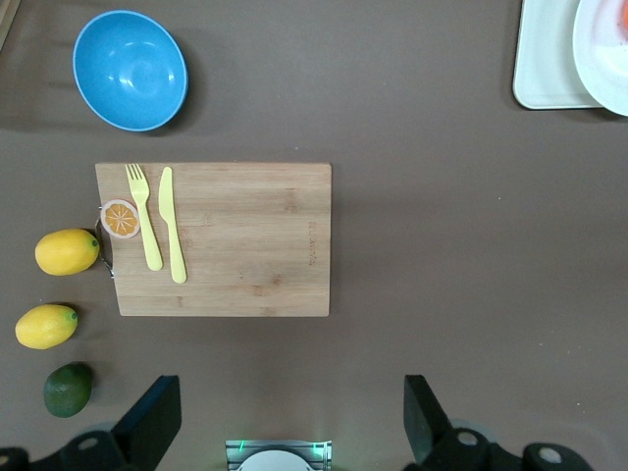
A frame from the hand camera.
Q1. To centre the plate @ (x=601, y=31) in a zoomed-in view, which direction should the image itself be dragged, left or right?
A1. Left

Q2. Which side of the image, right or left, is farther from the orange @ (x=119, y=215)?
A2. Right

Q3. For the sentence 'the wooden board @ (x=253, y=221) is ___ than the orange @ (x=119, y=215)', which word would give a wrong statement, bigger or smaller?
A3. Smaller

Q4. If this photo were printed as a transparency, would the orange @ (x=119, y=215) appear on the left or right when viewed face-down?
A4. Right

